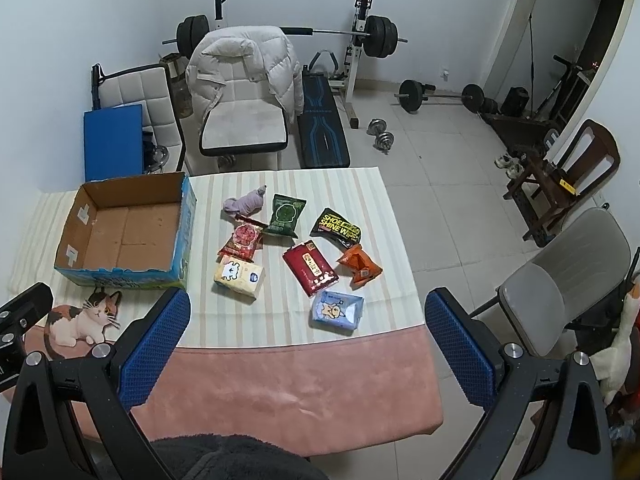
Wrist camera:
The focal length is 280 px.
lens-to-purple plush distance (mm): 651
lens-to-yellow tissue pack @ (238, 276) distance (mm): 536
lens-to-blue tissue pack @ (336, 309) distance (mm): 529
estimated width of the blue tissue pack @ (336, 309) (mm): 72
